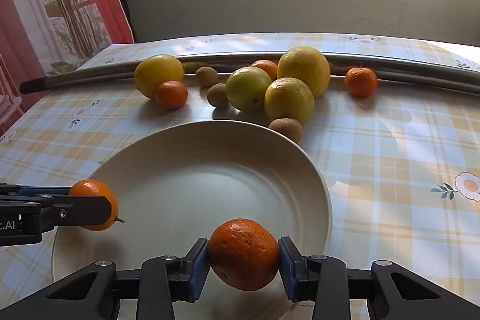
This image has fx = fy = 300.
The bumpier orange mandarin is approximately 3.4 cm in width.
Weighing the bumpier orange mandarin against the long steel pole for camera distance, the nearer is the bumpier orange mandarin.
